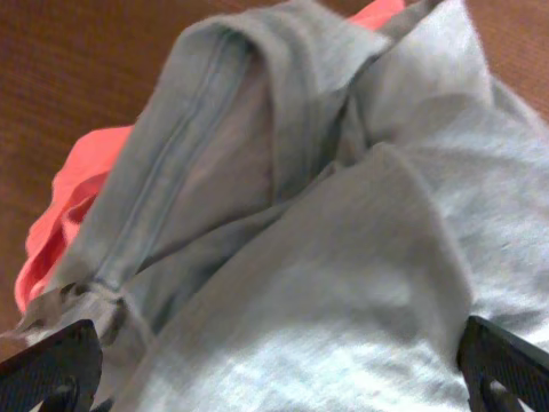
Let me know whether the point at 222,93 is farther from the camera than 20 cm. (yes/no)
no

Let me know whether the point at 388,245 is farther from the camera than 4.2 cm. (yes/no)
yes

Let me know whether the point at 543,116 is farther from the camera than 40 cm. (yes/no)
no

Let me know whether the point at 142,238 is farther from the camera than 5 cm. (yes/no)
yes

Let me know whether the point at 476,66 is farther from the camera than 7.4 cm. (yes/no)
yes

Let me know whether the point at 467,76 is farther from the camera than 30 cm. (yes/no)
no

